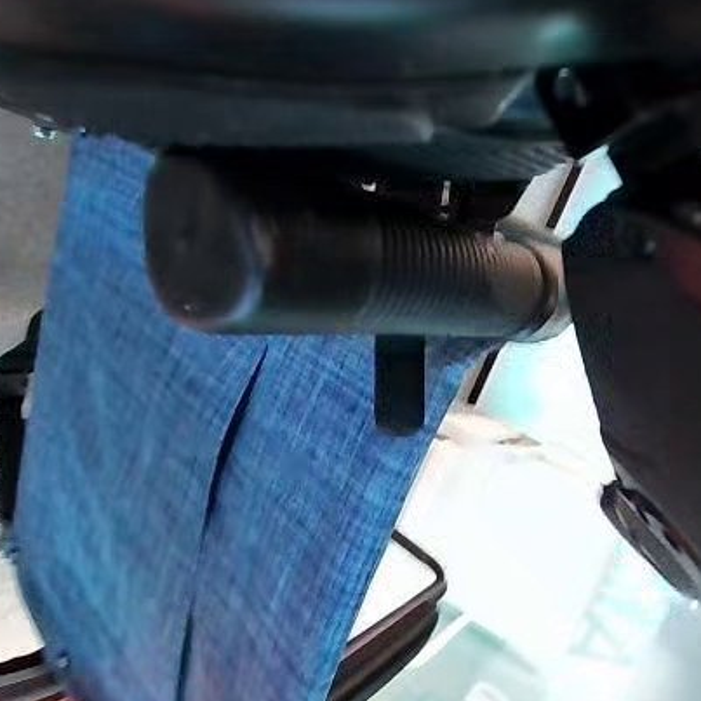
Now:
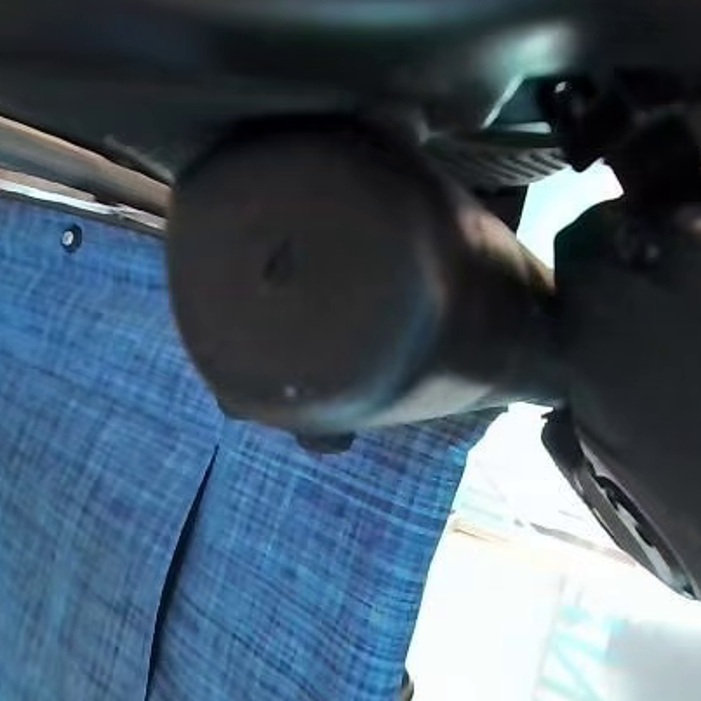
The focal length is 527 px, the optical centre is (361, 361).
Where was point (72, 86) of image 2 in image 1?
on the gripper
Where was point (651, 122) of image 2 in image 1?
on the gripper
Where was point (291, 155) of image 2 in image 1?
moved
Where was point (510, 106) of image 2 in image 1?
on the gripper
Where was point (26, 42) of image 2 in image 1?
on the gripper
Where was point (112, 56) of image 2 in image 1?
on the gripper
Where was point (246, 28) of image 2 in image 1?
on the gripper
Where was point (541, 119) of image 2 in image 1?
on the gripper
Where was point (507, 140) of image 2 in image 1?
on the gripper
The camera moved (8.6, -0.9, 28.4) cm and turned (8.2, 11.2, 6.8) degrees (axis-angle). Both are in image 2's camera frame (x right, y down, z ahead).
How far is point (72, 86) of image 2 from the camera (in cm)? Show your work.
Match in image 1: it moves with the camera, so can't triangulate
Estimated depth ≈ 4.9 cm
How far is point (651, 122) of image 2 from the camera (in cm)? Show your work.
Match in image 1: it moves with the camera, so can't triangulate
Estimated depth ≈ 6.0 cm
